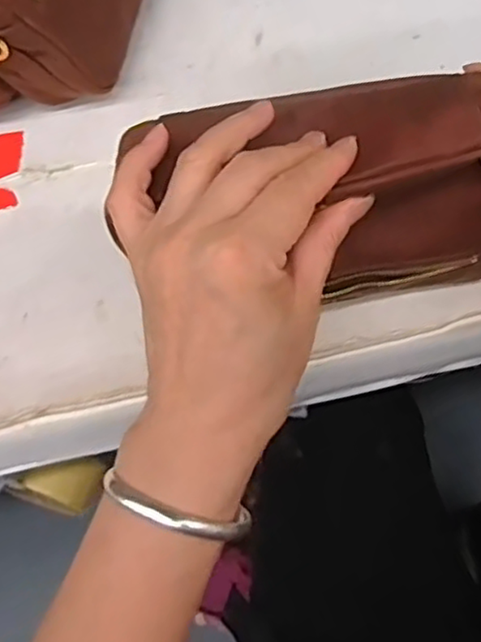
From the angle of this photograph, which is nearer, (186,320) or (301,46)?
(186,320)

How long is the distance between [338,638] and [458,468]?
546 mm

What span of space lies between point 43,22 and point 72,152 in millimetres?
90

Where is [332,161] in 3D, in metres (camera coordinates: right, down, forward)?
(0.038, -0.066, 0.261)

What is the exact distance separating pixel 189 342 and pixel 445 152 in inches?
5.10

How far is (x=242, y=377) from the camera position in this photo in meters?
0.25

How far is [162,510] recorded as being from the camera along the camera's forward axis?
261 millimetres

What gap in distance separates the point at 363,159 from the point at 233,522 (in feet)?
0.50

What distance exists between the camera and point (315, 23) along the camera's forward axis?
0.44 meters

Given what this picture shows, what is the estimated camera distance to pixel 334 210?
10.77 inches

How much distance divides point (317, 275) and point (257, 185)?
4.6 centimetres

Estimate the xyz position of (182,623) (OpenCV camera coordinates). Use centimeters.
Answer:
(-1.8, 10.6, 27.4)

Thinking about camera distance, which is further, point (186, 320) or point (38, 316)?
point (38, 316)

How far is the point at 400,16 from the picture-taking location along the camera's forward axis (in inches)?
16.65

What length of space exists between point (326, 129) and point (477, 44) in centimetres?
20.2

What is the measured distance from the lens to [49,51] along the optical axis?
0.39 metres

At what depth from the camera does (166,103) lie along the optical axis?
434 mm

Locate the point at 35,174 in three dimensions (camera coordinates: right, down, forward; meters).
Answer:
(-0.131, -0.099, 0.441)

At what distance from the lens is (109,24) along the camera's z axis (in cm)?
41.4

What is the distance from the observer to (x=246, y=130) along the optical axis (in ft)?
0.88
